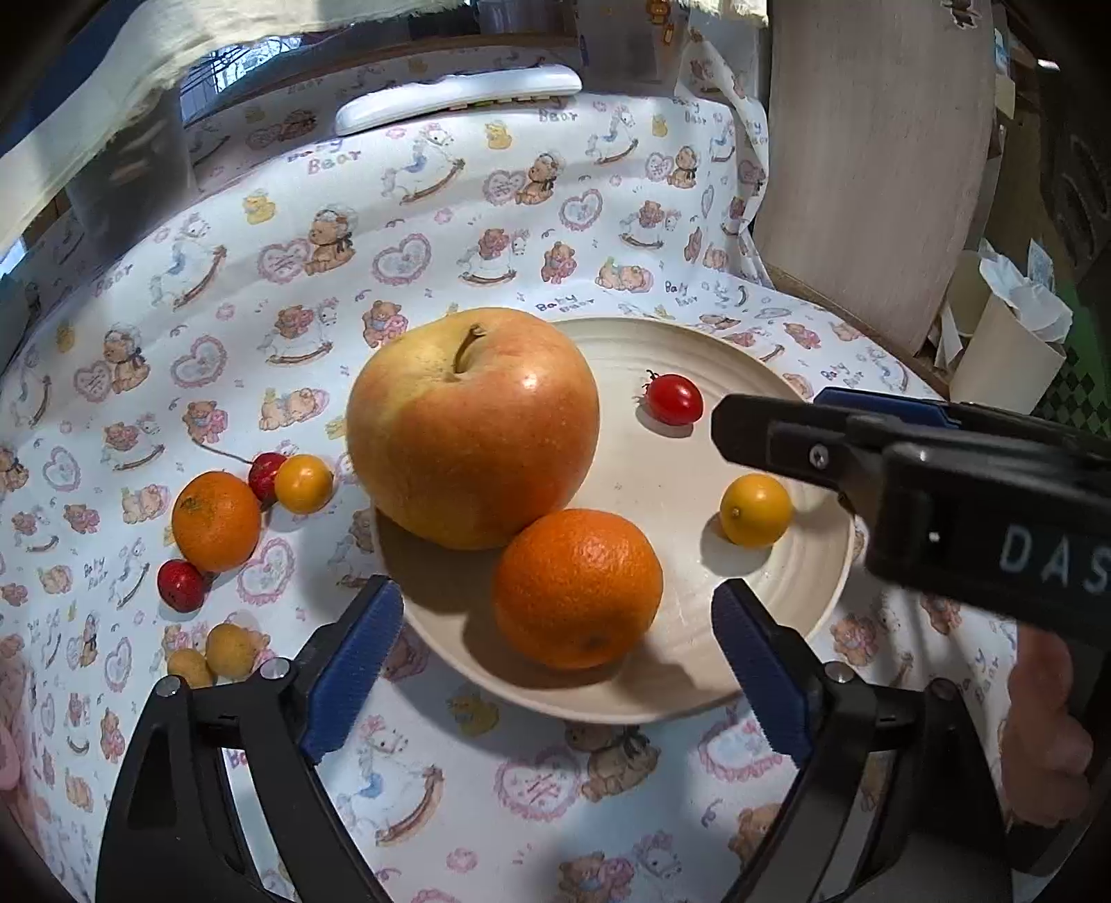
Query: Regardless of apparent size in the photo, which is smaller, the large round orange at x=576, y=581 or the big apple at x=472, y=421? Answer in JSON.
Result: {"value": "large round orange"}
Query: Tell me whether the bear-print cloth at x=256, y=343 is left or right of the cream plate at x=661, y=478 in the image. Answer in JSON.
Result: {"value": "left"}
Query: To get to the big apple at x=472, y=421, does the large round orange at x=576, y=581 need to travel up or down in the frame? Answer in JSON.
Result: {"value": "up"}
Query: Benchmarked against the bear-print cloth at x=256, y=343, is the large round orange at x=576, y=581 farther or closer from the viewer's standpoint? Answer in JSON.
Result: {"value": "closer"}
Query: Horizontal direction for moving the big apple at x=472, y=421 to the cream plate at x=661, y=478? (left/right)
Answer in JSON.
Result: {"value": "right"}
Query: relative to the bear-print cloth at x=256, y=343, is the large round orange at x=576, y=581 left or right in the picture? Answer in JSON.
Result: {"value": "right"}
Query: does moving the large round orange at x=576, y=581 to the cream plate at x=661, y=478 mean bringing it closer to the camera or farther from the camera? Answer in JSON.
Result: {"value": "farther"}
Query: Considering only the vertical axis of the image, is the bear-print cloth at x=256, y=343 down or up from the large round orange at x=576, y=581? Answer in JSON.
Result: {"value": "up"}
